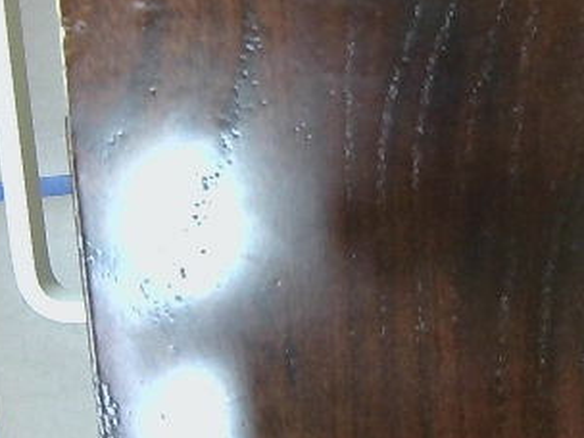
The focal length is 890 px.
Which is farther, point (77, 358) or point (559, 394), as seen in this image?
point (77, 358)

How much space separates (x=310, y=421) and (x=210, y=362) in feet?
0.11

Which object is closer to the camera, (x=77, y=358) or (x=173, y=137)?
(x=173, y=137)

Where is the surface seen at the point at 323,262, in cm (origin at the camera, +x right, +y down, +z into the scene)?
(0.9, 1.2, 24.7)

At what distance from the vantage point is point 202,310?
25.3cm

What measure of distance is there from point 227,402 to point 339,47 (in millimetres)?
104

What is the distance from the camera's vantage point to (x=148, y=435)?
262 millimetres

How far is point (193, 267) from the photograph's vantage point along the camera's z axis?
0.825ft

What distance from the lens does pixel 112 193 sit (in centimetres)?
25.0

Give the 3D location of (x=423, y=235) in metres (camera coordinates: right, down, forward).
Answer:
(0.036, 0.005, 0.243)

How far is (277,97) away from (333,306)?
0.06m

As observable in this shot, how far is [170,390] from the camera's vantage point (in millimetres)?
259

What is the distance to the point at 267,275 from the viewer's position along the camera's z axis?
25.0cm

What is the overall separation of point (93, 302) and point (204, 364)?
0.116 ft

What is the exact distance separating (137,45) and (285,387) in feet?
0.34

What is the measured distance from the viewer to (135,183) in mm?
249

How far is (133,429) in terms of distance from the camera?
262 mm

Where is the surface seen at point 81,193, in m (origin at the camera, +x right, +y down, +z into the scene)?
(-0.057, -0.007, 0.251)

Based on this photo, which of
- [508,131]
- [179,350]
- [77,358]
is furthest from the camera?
[77,358]

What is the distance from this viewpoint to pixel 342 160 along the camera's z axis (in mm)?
241

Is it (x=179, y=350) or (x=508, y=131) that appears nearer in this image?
(x=508, y=131)

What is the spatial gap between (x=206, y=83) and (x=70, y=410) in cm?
30.0

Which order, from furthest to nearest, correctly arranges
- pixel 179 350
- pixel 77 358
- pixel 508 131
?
1. pixel 77 358
2. pixel 179 350
3. pixel 508 131
